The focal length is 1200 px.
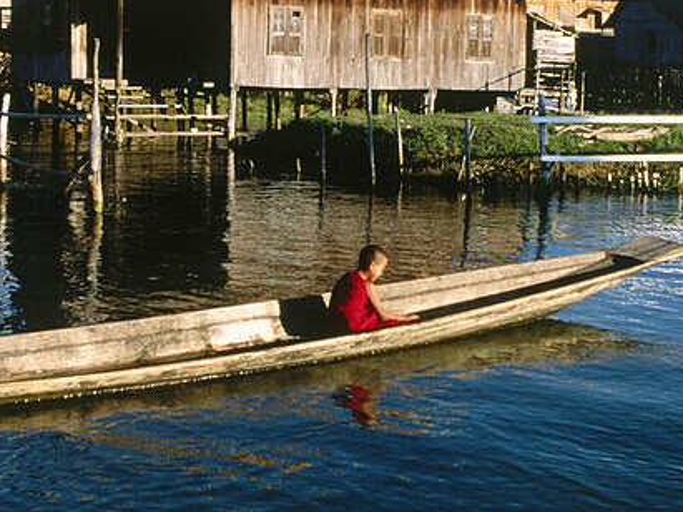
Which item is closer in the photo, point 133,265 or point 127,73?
point 133,265

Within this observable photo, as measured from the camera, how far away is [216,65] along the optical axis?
3218cm

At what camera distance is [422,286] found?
1232cm

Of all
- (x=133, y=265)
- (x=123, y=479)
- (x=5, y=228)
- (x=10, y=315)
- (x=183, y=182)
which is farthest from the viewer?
(x=183, y=182)

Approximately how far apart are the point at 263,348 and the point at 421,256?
7.12 m

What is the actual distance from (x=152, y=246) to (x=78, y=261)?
162 centimetres

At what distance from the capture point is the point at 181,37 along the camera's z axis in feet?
116

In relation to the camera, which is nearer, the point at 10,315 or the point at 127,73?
the point at 10,315

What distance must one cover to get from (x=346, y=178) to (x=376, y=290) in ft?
50.1

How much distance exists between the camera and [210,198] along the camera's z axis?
23.1 m

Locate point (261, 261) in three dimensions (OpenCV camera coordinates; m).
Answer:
(-1.09, 0.07, 16.34)

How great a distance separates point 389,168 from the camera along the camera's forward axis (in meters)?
25.6

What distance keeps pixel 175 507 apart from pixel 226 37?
24.7 m

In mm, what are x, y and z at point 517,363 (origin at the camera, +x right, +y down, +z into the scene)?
(1687, 1016, 11793)

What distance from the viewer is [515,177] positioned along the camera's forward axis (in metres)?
25.5

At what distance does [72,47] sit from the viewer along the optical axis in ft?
112

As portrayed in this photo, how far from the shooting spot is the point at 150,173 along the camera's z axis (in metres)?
27.2

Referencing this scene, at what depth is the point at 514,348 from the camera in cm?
1239

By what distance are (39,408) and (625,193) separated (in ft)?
61.9

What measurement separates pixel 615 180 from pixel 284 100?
20.0 m

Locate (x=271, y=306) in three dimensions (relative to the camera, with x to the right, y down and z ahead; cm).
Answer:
(-64, 45, 1100)

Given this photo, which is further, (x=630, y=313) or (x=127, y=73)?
(x=127, y=73)

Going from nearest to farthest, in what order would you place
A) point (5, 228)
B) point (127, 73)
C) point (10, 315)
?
1. point (10, 315)
2. point (5, 228)
3. point (127, 73)
